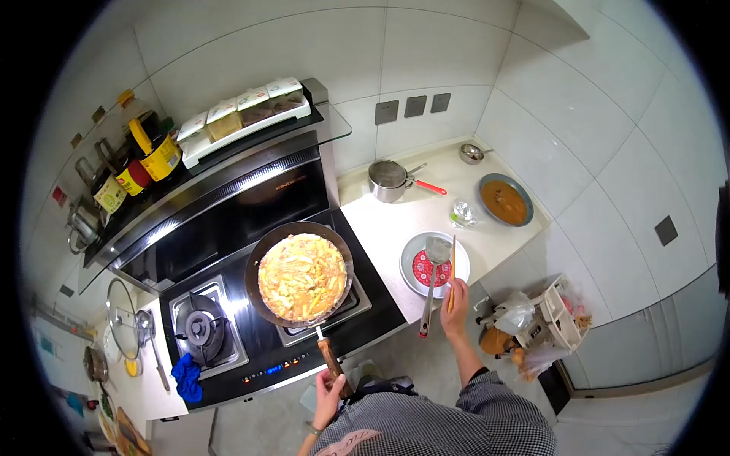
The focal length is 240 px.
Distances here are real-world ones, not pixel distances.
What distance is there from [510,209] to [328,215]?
743 mm

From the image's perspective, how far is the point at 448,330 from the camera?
53.8cm

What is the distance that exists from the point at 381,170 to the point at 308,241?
35.7 centimetres

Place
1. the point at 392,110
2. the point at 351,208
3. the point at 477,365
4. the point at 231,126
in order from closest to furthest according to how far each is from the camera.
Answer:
the point at 231,126
the point at 477,365
the point at 392,110
the point at 351,208

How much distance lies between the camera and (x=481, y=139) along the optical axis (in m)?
1.070

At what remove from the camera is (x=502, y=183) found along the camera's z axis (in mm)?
925

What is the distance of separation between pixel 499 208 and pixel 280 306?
2.904 feet

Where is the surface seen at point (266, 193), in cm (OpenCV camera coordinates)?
(-39.4, -16.5, 75.0)

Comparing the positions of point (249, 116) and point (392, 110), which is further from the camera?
point (392, 110)

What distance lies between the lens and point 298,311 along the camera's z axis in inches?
24.20

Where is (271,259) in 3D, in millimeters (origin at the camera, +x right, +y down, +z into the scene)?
(-331, 60, 678)

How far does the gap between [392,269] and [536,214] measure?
0.687m

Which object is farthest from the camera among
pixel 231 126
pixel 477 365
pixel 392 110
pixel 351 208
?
pixel 351 208

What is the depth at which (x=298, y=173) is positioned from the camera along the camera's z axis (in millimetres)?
770

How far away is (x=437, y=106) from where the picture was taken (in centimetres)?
78.8

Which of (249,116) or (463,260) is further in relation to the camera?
(463,260)

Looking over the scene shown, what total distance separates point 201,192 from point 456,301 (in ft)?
2.157

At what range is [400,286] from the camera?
0.747m

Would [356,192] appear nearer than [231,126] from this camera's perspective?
No

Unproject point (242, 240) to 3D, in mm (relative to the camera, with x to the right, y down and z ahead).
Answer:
(-503, 2, 765)

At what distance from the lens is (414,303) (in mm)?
730

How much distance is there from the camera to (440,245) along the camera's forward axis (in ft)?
2.628

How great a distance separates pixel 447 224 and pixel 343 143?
0.497m
